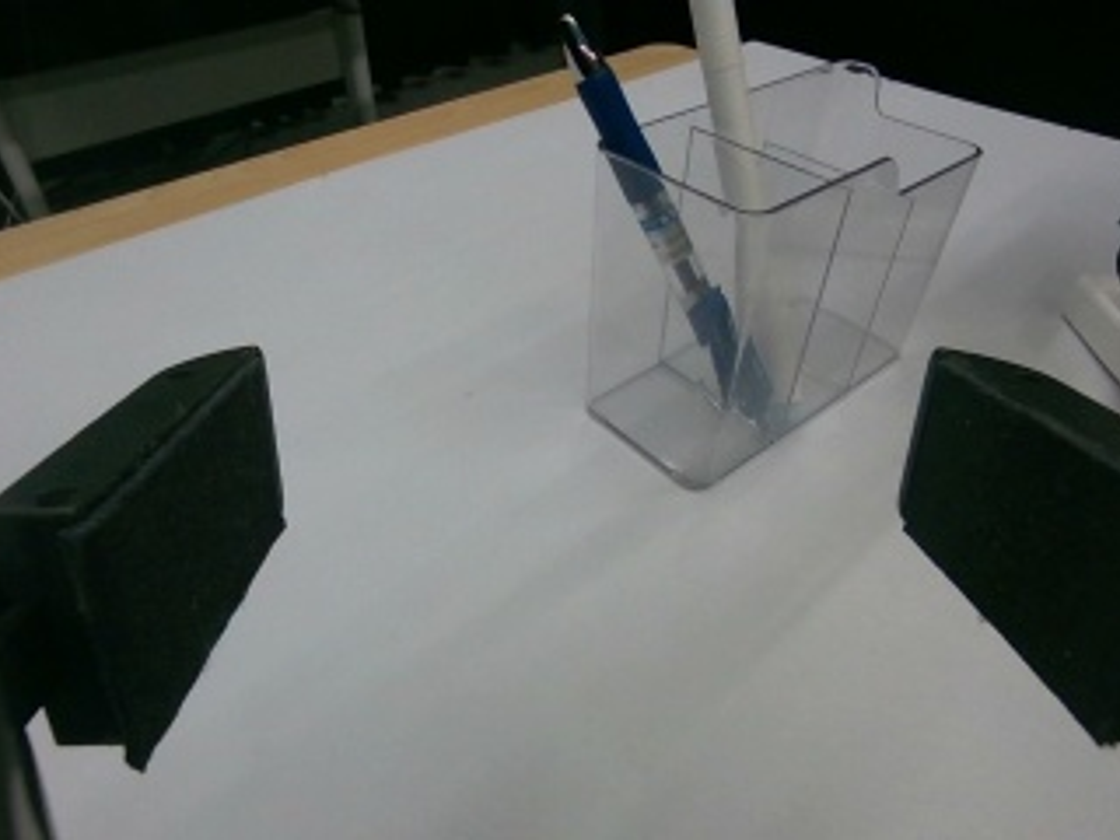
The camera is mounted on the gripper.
Q: Would the organizer at x=813, y=243 go between two walls 6 cm apart? (Y/N)
A: N
Q: how far is it the blue pen at x=743, y=379 to the organizer at x=813, y=243
Report lengths in cm. Answer in a sentence.
A: My estimate is 4.4 cm.
